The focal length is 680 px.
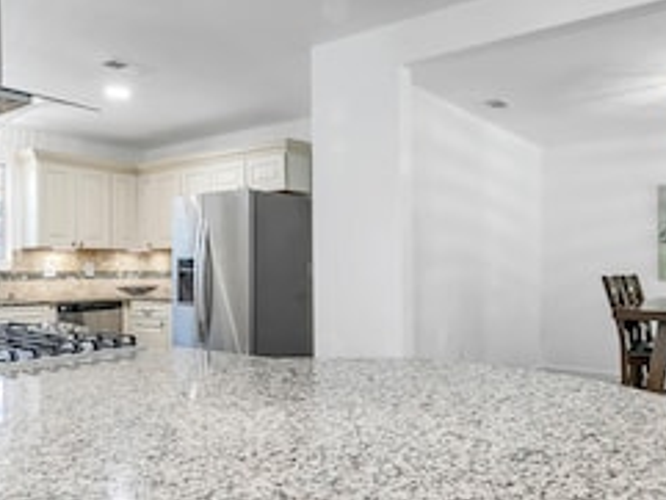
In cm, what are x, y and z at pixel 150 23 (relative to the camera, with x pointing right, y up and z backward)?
(-87, 106, -337)

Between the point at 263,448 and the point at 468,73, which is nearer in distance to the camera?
the point at 263,448

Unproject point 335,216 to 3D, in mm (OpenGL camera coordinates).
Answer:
(17, 152, -3556)

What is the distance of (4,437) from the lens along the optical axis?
91 cm

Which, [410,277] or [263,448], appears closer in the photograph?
[263,448]

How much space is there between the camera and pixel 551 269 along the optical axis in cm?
624

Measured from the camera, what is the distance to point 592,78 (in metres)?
4.26

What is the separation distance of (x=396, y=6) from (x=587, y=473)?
9.25 feet

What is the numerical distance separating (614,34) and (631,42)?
6.9 inches

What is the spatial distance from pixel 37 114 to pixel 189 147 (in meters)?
1.40

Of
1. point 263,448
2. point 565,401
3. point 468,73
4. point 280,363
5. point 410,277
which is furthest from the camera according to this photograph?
point 468,73

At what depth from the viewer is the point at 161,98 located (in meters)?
4.65

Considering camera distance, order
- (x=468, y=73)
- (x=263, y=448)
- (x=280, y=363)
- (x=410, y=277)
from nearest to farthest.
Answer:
(x=263, y=448)
(x=280, y=363)
(x=410, y=277)
(x=468, y=73)

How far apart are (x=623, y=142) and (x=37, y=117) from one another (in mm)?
4702

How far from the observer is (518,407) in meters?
1.07

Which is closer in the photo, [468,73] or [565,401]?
[565,401]

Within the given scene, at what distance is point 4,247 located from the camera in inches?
213

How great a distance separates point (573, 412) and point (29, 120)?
16.6ft

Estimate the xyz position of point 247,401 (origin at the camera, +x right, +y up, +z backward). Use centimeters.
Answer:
(-14, -26, -114)

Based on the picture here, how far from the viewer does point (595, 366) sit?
19.5 ft

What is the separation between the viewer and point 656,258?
5718 millimetres

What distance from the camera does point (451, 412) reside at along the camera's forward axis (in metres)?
1.04

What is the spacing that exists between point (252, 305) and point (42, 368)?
114 inches
